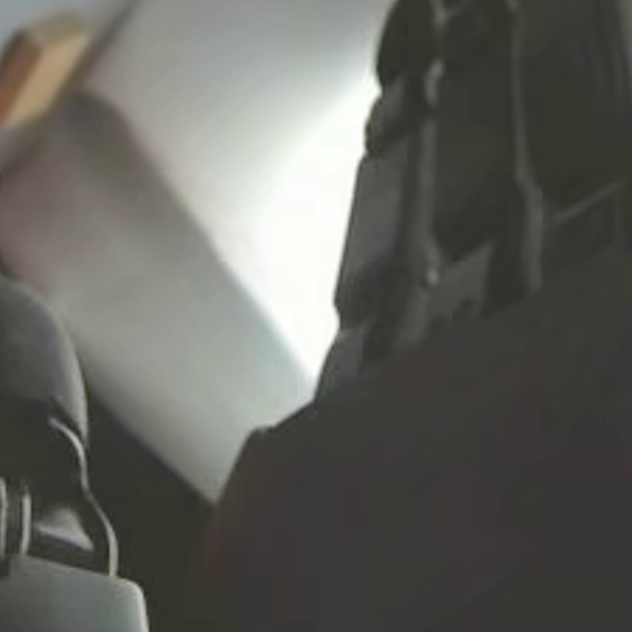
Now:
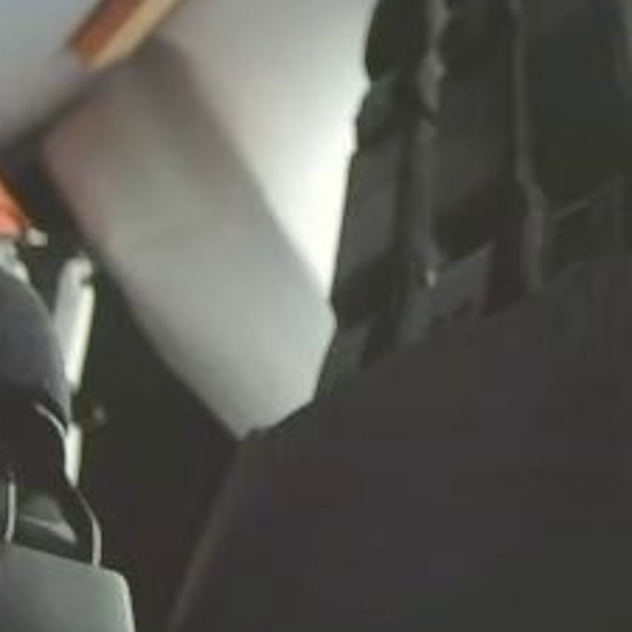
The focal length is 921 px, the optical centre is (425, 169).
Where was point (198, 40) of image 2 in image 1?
[126, 92]
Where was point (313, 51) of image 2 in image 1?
[248, 96]
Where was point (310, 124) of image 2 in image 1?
[250, 172]
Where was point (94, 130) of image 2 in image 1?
[33, 195]
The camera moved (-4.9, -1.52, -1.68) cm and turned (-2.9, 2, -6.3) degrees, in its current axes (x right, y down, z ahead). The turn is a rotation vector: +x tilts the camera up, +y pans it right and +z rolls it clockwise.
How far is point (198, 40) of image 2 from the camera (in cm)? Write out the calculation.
In image 1: (126, 92)
Lens distortion: small
With the camera's turn undone = (126, 92) rotated by (2.9, -2, 6.3) degrees = (101, 9)
Parallax in x = 101 - 198 = -97 px
Pixels from centre = 101 - 425 = -324 px
Depth = (focal length · move right - pixels from centre · move ahead) / parallax = (921 · (-4.9) - (-324) · (-1.68)) / (-97) = (-4512.9 - 544.32) / (-97) = -5057.22 / (-97) = 52.1 cm
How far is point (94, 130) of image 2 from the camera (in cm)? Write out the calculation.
In image 1: (33, 195)
Lens distortion: small
With the camera's turn undone = (33, 195) rotated by (2.9, -2, 6.3) degrees = (-4, 103)
Parallax in x = -4 - 94 = -98 px
Pixels from centre = -4 - 425 = -429 px
Depth = (focal length · move right - pixels from centre · move ahead) / parallax = (921 · (-4.9) - (-429) · (-1.68)) / (-98) = (-4512.9 - 720.72) / (-98) = -5233.62 / (-98) = 53.4 cm
